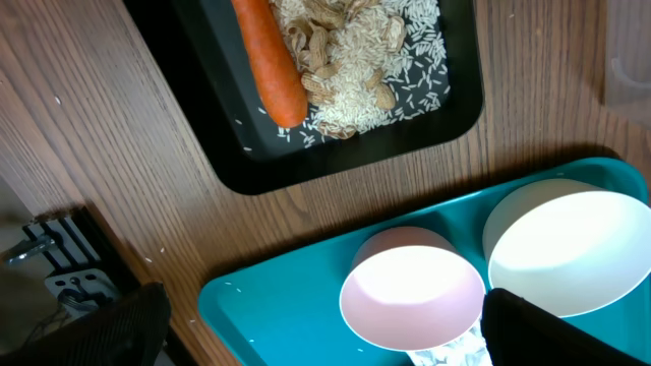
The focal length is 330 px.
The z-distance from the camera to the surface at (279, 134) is 261 mm.
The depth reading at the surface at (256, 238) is 314 mm.
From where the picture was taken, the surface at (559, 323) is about 70 mm away.
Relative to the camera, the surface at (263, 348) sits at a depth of 383 mm.
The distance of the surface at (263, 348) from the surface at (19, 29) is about 368 mm.
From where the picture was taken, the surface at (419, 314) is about 316 mm away.
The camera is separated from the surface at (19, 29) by 238 mm.
